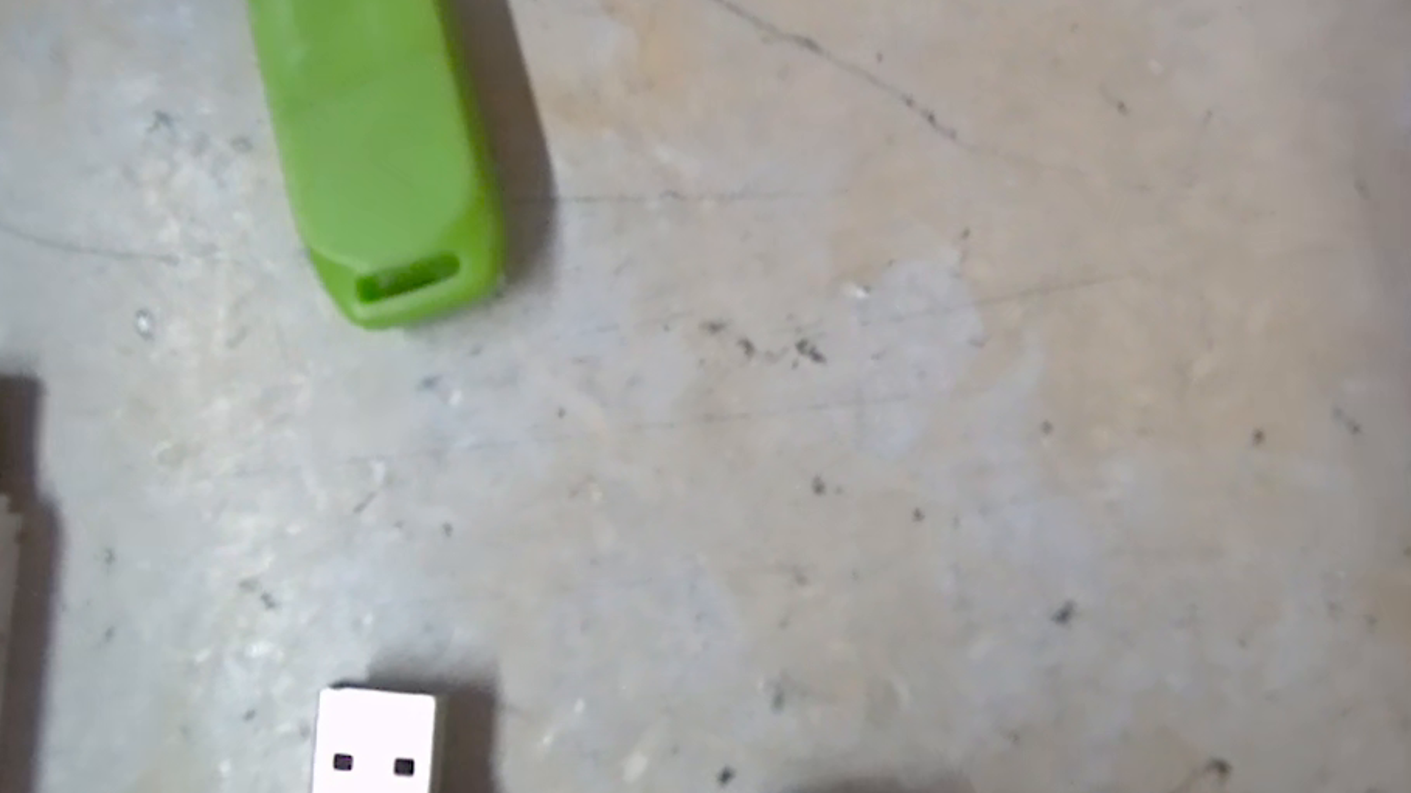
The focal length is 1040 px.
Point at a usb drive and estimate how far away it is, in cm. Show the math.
Pixel: (377, 135)
Edges: (259, 67), (454, 21)
Span in the image = sqrt((454 - 259)^2 + (67 - 21)^2) = 200 px
Physical span ≈ 2.0 cm
Distance = focal length * physical span / span in the image = 1040 * 2.0 / 200 = 10.4 cm
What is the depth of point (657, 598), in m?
0.108
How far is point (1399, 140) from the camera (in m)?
0.110
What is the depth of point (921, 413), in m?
0.109
